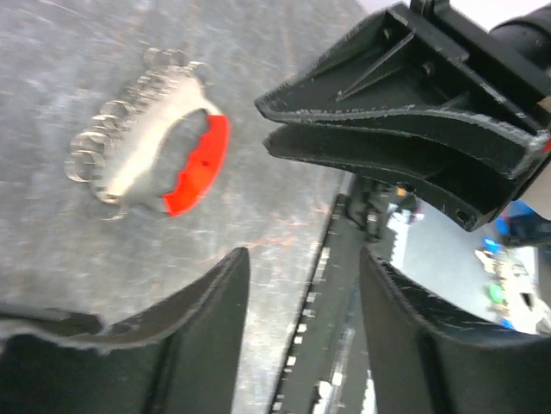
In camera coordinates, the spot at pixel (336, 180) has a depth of 18.1 inches.
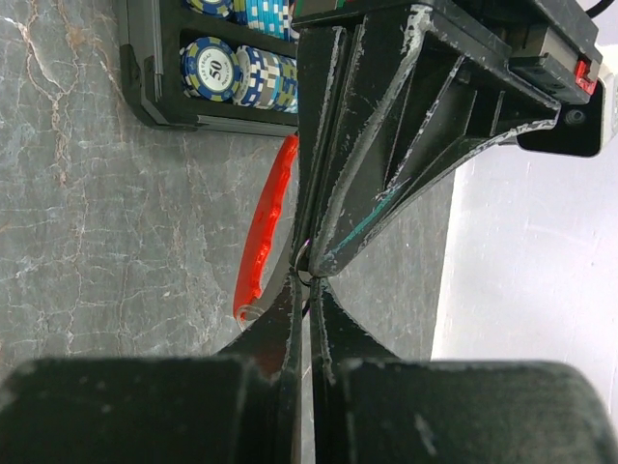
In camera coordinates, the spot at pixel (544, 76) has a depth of 5.5 inches.
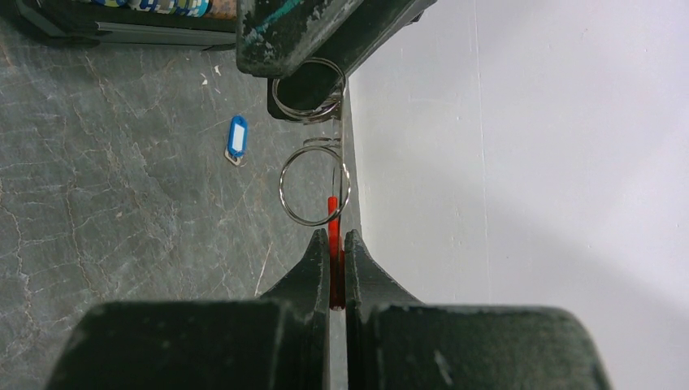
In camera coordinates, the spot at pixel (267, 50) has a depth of 3.4 inches.
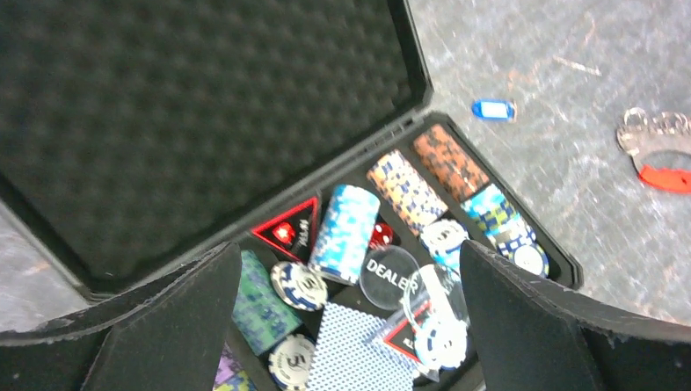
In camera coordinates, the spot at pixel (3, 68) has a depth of 9.0 inches.
